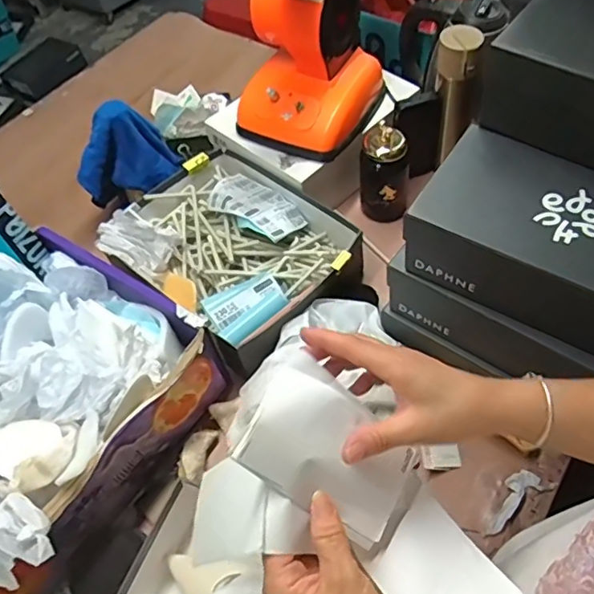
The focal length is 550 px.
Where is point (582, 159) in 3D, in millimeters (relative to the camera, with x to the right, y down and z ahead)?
(297, -143, 551)

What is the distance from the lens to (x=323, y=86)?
85.2 cm

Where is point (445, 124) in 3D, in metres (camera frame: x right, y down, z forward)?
(0.241, -0.278, 0.885)

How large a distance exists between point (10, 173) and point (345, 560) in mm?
1105

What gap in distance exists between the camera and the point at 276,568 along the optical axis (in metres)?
0.344

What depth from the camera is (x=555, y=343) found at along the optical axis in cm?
55.2

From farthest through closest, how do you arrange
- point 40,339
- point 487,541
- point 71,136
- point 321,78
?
point 71,136, point 321,78, point 40,339, point 487,541

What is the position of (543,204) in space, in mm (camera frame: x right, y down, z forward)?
(250, -94, 541)

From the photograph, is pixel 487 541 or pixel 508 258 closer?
pixel 508 258

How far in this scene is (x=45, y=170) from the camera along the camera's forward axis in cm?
121.6

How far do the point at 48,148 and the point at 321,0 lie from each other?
704mm

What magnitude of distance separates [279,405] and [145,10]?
2.694 m

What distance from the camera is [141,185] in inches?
35.58

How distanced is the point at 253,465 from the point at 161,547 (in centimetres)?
37.2

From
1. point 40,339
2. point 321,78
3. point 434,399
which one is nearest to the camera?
point 434,399

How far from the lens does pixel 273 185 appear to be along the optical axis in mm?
910

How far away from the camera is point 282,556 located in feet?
1.144

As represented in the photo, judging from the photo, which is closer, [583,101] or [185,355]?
[583,101]

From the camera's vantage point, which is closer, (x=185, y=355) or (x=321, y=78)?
(x=185, y=355)

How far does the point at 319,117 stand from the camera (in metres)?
0.845

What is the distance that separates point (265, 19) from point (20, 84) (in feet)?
6.013

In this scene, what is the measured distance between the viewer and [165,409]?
0.680m

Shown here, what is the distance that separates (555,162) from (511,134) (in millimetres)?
56
